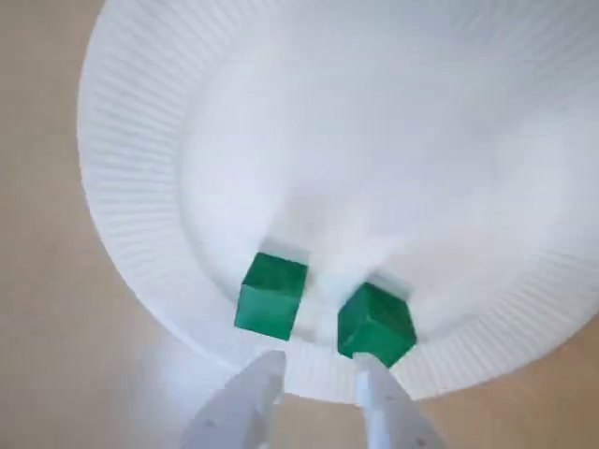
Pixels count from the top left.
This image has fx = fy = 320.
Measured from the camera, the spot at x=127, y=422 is 195 mm away.
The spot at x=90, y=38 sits 101 mm from the camera.
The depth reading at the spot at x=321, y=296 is 140 mm.
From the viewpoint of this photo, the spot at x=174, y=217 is 129 mm away.
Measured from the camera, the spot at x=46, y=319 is 163 mm away.
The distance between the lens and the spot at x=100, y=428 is 201 mm.
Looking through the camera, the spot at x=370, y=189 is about 118 mm away.
